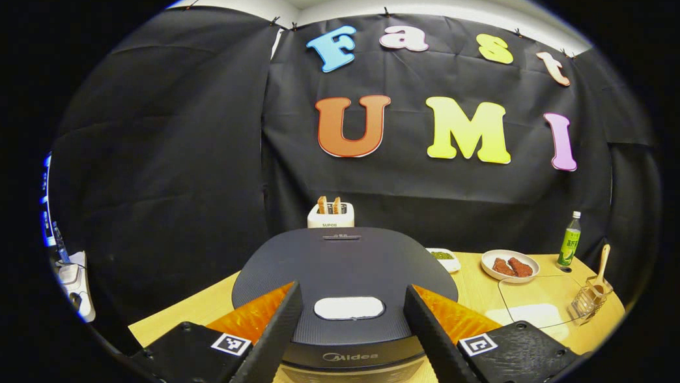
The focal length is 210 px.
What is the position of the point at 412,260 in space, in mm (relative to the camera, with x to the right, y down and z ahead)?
(75, 80, 195)

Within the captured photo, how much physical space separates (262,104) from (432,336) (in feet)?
3.406

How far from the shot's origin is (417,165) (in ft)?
2.297

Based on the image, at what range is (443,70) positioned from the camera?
2.122 feet

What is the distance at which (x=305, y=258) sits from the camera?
20.5 centimetres

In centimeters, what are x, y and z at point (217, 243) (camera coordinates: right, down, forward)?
(-51.6, 22.6, 73.4)

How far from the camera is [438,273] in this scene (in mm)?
169

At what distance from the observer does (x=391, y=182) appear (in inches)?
28.54

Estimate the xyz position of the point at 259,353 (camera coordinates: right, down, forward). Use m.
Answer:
(-0.039, 0.080, 0.060)

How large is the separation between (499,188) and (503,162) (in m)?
0.117

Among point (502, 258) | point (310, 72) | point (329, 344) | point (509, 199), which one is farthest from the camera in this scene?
point (310, 72)

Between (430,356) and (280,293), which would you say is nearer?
(430,356)

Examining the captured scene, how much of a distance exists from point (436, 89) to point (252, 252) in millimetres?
1113

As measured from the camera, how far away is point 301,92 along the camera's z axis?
2.762 feet

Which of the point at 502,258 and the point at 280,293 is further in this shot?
the point at 502,258

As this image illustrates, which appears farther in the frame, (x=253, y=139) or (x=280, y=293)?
(x=253, y=139)

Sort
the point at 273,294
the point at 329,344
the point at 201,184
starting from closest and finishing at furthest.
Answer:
1. the point at 329,344
2. the point at 273,294
3. the point at 201,184

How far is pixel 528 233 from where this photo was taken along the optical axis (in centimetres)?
53.9

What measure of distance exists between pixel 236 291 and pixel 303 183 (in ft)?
2.289

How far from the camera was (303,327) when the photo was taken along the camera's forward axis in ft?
0.365

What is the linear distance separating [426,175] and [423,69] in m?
0.520

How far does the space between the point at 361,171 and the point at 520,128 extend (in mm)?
690

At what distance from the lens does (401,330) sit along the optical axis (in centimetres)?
10.5
